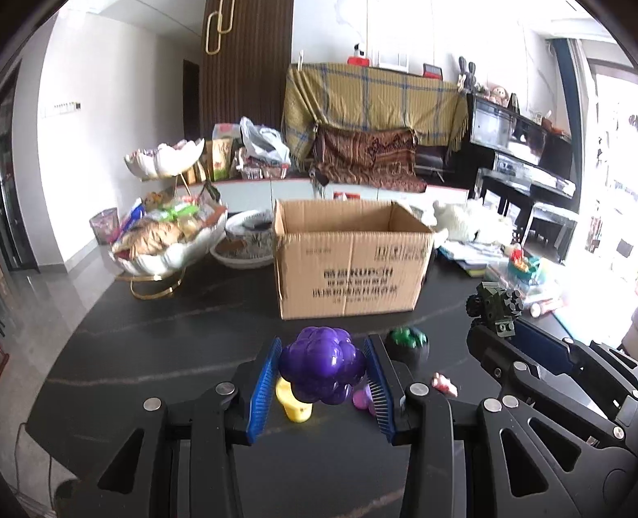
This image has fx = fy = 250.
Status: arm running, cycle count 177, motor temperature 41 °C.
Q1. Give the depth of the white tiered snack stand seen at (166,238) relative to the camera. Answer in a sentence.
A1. The depth of the white tiered snack stand seen at (166,238) is 15.3 inches.

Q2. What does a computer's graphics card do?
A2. It renders the images that are shown on the screen.

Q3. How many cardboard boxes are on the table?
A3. One

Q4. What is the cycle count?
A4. The cycle count is 177.

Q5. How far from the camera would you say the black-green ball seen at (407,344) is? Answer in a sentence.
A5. The black-green ball seen at (407,344) lies at roughly 11.1 inches from the camera.

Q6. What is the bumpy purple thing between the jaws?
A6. It looks like a toy bunch of grapes.

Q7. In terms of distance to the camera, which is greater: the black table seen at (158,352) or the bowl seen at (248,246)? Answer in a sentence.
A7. From the camera's viewpoint, the farther of the black table seen at (158,352) and the bowl seen at (248,246) is the bowl.

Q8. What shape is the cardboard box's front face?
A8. Rectangular

